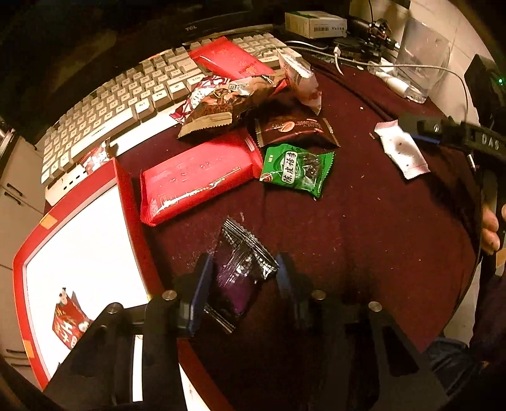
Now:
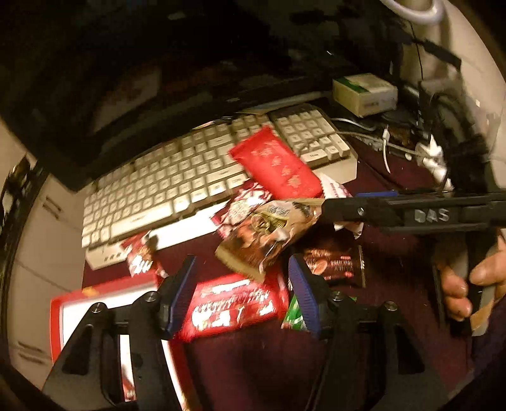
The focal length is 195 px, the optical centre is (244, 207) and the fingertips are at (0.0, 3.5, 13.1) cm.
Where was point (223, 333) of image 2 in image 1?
[192, 209]
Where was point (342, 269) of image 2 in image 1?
[310, 126]
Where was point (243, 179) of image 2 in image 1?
[202, 77]
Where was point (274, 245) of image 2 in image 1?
[238, 98]
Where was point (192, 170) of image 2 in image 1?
[153, 81]
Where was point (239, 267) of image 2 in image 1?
[204, 125]
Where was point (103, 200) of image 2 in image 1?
[63, 133]
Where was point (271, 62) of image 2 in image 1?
out of view
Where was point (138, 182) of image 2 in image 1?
[99, 104]
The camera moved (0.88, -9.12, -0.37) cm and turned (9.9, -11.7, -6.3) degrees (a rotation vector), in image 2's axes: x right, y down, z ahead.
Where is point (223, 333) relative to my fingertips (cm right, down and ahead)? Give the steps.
Match in image 1: (192, 209)
Lens distortion: too large to triangulate
Depth by eye ≈ 15.4 cm
Right of the camera ≈ -2.0 cm
Down from the camera ≈ 11.7 cm
From the fingertips = (right, down, depth) - fingertips = (-2.0, 11.7, 15.4) - (0.0, 3.5, 13.1) = (-2.0, 8.2, 2.3) cm
Would the fingertips close on that exact spot? no
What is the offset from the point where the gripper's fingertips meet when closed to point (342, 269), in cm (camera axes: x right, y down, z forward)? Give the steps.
Match in image 1: (310, 126)
Lens distortion: too large to triangulate
Depth by eye ≈ 15.2 cm
Right of the camera ≈ 8.7 cm
Down from the camera ≈ 5.5 cm
From the fingertips = (right, down, depth) - fingertips = (8.7, 5.5, 15.2) - (0.0, 3.5, 13.1) = (8.7, 2.0, 2.1) cm
Would the fingertips close on that exact spot? no
